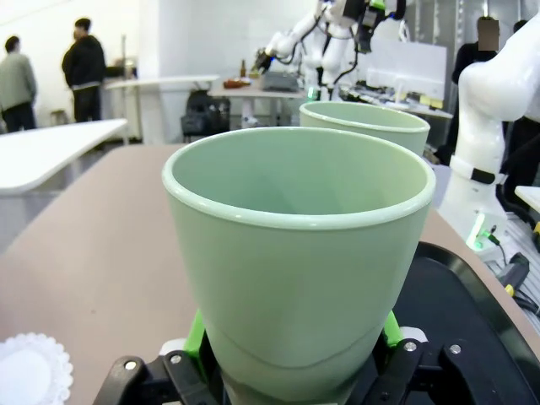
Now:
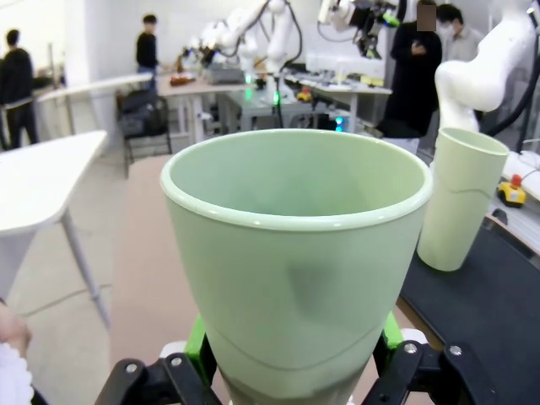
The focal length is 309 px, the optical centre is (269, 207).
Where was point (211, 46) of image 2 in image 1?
[268, 52]
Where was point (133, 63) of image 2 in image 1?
[209, 65]
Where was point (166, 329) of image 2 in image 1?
[17, 276]
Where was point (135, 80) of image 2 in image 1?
[201, 79]
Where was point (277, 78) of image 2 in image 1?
[330, 90]
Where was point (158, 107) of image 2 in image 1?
[220, 109]
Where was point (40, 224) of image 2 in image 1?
[20, 188]
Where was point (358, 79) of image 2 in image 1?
[417, 99]
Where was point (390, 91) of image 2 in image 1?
[450, 115]
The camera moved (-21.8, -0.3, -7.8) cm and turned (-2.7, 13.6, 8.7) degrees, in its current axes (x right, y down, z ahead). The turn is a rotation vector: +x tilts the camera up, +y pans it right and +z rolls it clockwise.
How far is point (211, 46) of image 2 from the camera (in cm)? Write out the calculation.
Match in image 1: (268, 52)
Lens distortion: too large to triangulate
Depth by eye ≈ 180.7 cm
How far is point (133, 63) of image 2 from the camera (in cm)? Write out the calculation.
Match in image 1: (209, 65)
Lens distortion: too large to triangulate
Depth by eye ≈ 398.4 cm
